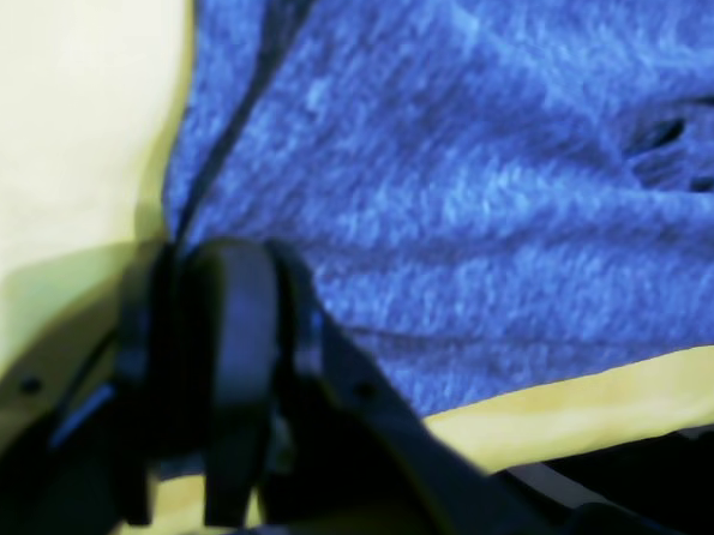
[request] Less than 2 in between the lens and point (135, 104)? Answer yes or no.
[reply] no
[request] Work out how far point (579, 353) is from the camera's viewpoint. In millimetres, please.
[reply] 195 mm
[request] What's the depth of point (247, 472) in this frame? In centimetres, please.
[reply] 9.1 cm
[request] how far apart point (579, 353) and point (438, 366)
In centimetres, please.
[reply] 4.6 cm
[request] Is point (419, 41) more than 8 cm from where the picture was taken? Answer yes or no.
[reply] yes
